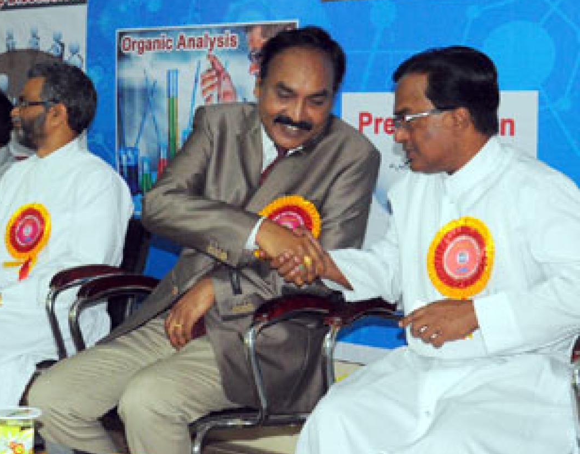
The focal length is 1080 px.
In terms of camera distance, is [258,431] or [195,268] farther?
[258,431]

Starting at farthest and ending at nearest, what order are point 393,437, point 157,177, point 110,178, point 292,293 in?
point 157,177
point 110,178
point 292,293
point 393,437

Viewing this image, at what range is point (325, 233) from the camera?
11.7ft

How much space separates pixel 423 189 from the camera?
10.9 ft

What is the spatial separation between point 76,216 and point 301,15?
1271mm

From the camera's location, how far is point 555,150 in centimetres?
381

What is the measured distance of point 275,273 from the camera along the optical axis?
3589 mm

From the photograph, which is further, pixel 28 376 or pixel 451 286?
pixel 28 376

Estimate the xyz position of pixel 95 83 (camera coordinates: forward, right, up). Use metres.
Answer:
(5.35, -0.97, 0.72)

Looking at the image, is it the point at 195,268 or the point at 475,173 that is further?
the point at 195,268

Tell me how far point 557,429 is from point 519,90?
1.44 meters

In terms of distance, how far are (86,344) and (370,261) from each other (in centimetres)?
132

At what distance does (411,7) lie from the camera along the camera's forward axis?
13.5 ft

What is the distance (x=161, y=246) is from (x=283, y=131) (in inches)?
62.1

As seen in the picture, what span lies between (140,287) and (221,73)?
1.34 meters

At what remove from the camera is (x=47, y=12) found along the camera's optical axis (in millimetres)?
5528

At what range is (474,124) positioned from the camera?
3.12 m

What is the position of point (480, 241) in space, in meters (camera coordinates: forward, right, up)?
(3.09, 0.54, -0.04)

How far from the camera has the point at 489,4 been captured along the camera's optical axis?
3906 millimetres

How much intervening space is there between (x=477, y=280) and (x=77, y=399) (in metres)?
1.33

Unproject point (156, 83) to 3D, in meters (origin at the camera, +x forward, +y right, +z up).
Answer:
(5.07, -0.63, 0.68)

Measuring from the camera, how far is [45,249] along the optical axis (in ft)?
13.7

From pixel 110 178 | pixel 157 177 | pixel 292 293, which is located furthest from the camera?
pixel 157 177
